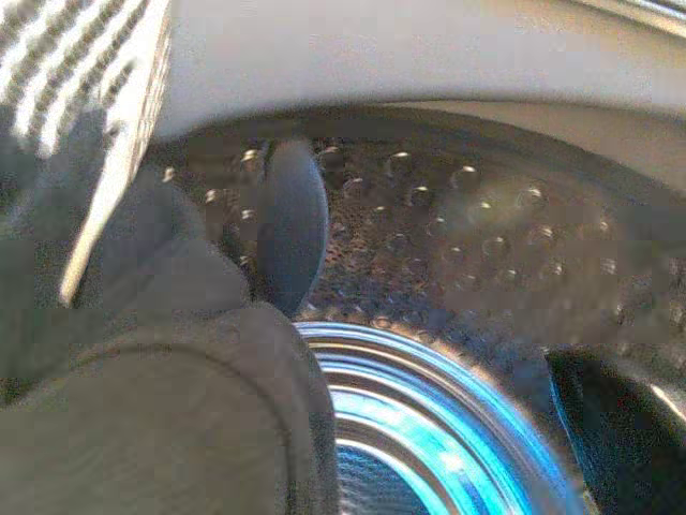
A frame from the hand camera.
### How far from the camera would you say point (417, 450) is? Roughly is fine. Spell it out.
Twenty-one inches

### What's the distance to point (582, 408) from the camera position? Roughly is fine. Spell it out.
Three inches

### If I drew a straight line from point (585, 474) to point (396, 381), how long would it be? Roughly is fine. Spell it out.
Eighteen inches

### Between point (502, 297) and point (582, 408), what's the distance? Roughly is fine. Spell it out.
Thirteen inches

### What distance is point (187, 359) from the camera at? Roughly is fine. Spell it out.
Two inches

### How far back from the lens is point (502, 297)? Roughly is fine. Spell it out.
Sixteen inches

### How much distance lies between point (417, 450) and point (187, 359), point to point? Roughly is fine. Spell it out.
Twenty-one inches

